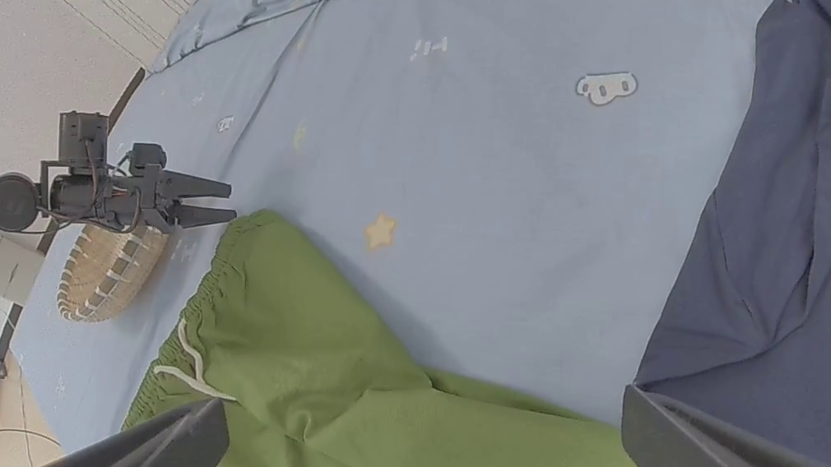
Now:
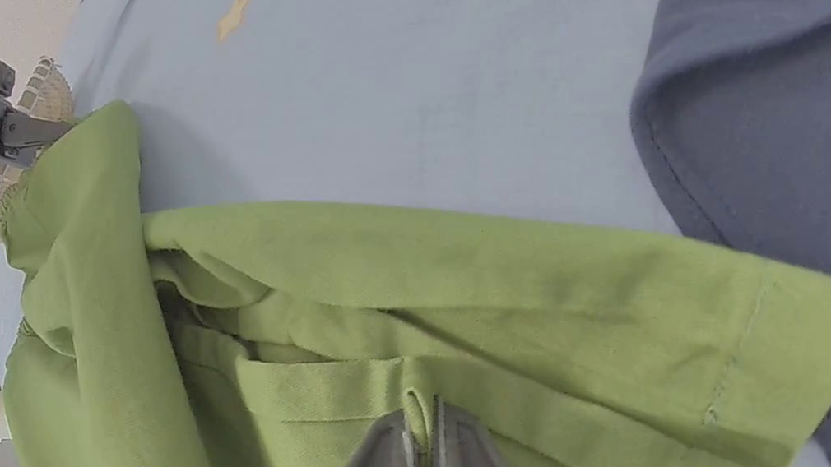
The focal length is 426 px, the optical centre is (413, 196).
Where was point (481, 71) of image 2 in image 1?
[563, 349]
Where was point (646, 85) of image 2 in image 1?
[634, 384]
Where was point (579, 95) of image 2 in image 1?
[607, 374]
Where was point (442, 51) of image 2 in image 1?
[543, 330]
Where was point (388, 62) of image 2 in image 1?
[512, 326]
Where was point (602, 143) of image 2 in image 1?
[614, 398]
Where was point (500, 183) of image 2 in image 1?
[568, 407]
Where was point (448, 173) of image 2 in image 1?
[544, 397]
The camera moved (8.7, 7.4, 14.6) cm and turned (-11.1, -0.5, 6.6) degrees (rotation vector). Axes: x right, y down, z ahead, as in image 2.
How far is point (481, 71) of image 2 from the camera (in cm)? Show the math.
Match in image 1: (563, 349)
Lens distortion: too large to triangulate
Estimated depth: about 12.8 cm
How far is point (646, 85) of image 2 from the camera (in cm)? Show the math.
Match in image 1: (634, 384)
Lens distortion: too large to triangulate
Estimated depth: about 8.8 cm
